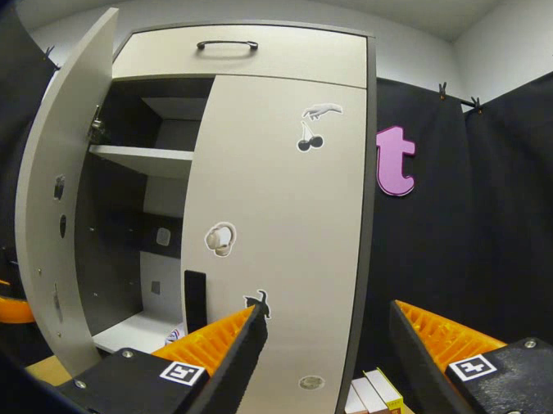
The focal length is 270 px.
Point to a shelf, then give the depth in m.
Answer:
[145,159], 0.471 m

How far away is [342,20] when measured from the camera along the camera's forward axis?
1046mm

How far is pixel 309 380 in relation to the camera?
31.9 cm

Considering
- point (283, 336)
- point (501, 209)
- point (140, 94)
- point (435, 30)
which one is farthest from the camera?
point (435, 30)

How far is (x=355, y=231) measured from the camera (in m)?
0.325

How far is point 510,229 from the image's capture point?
1.920 ft

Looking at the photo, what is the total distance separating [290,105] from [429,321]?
0.326 metres

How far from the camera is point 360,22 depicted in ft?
3.369

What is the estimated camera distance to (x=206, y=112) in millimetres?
333

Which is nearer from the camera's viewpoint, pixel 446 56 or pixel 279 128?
pixel 279 128

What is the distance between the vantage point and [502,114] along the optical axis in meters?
0.612

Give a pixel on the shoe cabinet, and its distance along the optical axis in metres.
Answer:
(243,49), 0.341 metres

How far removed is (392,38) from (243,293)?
148.1 centimetres

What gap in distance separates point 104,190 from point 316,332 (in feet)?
1.636

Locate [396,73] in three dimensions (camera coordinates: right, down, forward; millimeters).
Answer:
(549, -727, 988)

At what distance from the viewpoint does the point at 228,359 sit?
95 mm

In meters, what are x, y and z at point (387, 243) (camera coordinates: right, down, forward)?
(0.305, 0.121, 0.668)

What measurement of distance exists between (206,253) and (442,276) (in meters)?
0.754

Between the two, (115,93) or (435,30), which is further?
(435,30)
